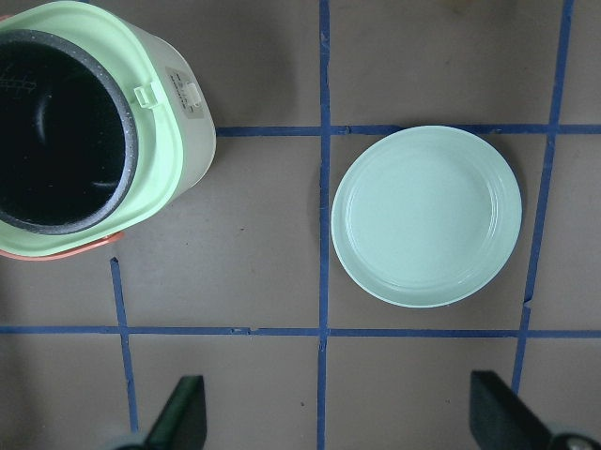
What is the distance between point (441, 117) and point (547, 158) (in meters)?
0.125

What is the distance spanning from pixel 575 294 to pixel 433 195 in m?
0.213

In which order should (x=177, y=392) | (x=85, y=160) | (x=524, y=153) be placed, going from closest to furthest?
(x=177, y=392), (x=85, y=160), (x=524, y=153)

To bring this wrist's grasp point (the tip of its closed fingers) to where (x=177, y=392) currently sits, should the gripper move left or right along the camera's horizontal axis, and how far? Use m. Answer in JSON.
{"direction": "left", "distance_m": 0.050}

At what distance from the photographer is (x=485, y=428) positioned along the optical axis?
0.134 metres

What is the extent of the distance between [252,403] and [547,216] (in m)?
0.425

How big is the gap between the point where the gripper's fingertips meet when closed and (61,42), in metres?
0.280

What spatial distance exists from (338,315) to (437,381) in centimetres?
15.4

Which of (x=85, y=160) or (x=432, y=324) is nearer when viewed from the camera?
(x=85, y=160)

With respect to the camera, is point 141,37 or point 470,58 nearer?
point 141,37

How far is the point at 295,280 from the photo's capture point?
515 millimetres

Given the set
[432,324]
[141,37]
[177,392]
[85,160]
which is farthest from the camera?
[432,324]

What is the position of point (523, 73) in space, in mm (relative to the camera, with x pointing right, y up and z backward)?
(223, 153, -445)

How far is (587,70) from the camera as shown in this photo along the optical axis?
442 mm

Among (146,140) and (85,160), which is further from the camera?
(85,160)

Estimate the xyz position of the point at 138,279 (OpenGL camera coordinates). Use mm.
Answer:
(-201, -69, -520)

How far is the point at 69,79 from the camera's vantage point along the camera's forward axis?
0.388m

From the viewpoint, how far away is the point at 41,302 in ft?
1.746

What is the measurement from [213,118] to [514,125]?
320 mm

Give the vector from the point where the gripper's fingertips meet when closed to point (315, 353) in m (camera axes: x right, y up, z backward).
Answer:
(0.001, -0.104, -0.380)

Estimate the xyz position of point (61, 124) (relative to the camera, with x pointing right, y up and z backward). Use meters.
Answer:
(-0.231, 0.093, -0.408)

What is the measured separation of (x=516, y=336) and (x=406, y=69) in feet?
1.117

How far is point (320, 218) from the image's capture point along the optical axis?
0.494 meters

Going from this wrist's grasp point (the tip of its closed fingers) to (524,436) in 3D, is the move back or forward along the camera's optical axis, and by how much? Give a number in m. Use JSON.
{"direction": "back", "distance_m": 0.048}

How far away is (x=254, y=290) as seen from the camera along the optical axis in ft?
1.706

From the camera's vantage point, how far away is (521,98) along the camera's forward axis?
452mm

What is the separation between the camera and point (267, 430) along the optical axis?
1.880 feet
